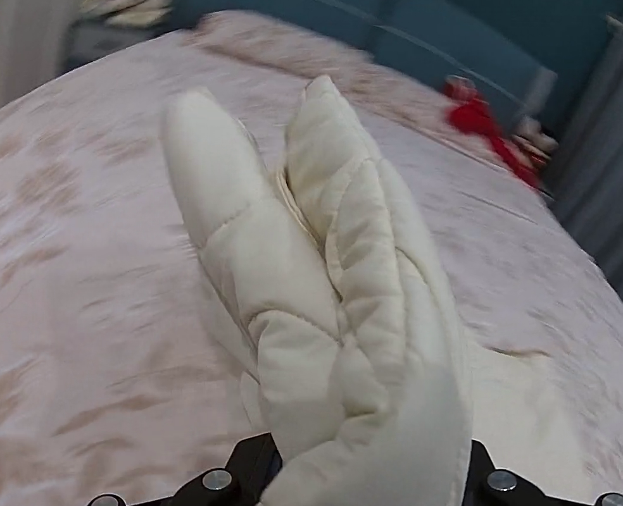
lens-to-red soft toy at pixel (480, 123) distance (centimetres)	155.4
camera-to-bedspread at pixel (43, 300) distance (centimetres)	31.1
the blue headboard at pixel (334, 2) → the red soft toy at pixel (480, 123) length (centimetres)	87.6
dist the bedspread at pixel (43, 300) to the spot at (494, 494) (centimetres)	39.0
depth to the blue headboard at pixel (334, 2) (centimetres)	155.7
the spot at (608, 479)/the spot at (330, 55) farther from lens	spot at (330, 55)
